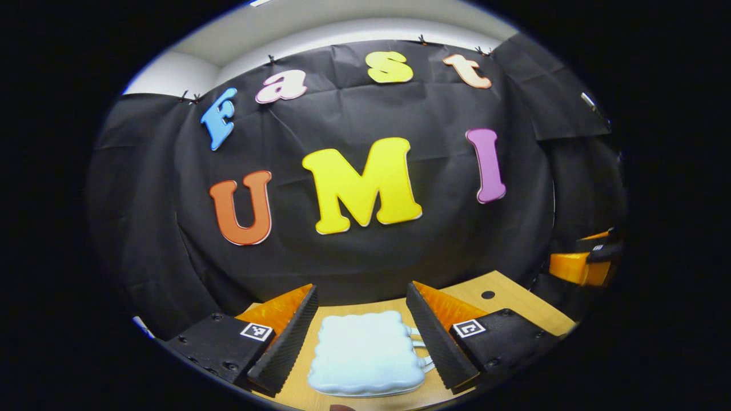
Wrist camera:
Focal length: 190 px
Operator: Tell me the distance between the camera and the wooden worktop near (502, 297). Answer in millimeters. Answer in JSON.
Robot: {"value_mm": 396}
Operator: Depth to the spot at pixel (480, 289), please. Answer in millimeters. Answer in JSON.
Robot: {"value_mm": 486}
Operator: If you measured straight from the spot at pixel (495, 116) to the wooden worktop near (502, 297) with a ruler, what would you get, in millimeters? Answer in JSON.
Robot: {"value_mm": 742}
Operator: Depth to the spot at pixel (495, 116), please. Answer in millimeters. Answer in JSON.
Robot: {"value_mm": 473}
Operator: In this picture, how far from the camera is the spot at pixel (237, 245), in millimeters? Answer in JSON.
Robot: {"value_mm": 539}
Operator: Compute the depth of the spot at pixel (290, 226) in camera coordinates. Answer in millimeters. Answer in JSON.
Robot: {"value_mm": 529}
Operator: how far is the spot at pixel (480, 289) from the spot at pixel (248, 130) in real life
Answer in millimeters. Answer in JSON.
Robot: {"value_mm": 1066}
